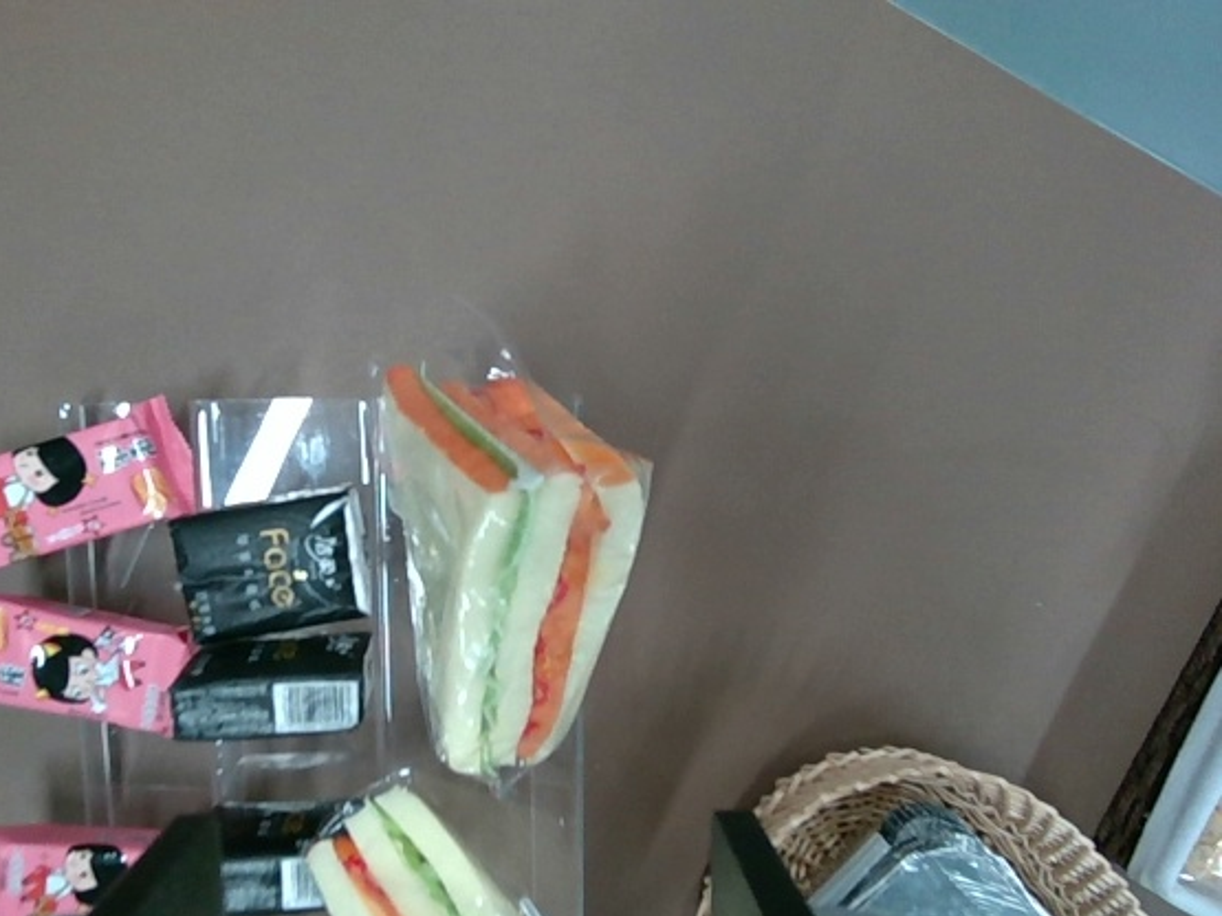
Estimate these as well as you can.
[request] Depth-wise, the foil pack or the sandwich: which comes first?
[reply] The sandwich
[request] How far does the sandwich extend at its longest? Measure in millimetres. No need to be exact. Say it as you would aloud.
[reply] One hundred forty-three millimetres
